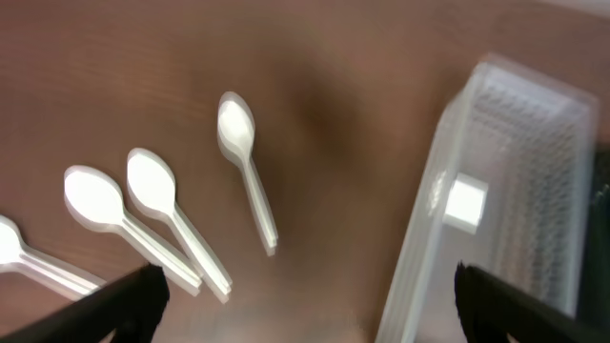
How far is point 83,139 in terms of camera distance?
0.33 m

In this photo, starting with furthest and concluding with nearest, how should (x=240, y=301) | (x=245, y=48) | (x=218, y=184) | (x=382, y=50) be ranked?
(x=382, y=50) > (x=245, y=48) > (x=218, y=184) > (x=240, y=301)

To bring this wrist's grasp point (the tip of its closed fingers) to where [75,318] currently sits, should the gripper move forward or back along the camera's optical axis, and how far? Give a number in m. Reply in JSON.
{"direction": "back", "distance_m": 0.034}

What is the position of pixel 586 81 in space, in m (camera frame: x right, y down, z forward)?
(0.408, -0.132, 0.447)

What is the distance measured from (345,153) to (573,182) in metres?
0.23

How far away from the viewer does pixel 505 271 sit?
347mm

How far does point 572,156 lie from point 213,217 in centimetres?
37.1

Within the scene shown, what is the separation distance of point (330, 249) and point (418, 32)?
1.062ft

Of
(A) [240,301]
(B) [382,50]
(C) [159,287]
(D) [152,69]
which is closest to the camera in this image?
(C) [159,287]

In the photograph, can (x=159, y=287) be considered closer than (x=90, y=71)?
Yes

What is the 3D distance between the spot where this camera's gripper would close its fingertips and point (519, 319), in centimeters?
5.5

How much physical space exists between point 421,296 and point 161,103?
35.9 cm

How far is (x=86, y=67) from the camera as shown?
1.165 feet

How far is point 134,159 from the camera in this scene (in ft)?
1.07

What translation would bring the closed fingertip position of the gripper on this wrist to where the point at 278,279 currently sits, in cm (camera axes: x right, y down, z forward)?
(-2.8, 7.6, 22.1)

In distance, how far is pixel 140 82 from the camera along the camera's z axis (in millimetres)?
358

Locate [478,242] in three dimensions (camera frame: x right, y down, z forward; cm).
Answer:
(19.7, 8.1, 35.3)

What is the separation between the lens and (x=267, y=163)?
0.35 meters

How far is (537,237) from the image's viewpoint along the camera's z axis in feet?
1.08

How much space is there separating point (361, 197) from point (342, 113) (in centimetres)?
10.6

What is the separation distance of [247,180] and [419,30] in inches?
12.65

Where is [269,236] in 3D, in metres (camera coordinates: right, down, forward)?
(-0.040, 0.068, 0.327)

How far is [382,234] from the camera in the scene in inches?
13.54

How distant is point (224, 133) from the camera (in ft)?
1.14

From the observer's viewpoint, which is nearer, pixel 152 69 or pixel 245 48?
pixel 152 69

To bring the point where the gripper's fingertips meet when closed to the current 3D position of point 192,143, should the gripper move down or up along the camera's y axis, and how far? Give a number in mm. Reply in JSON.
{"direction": "up", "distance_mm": 66}

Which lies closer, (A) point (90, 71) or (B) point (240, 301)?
(B) point (240, 301)
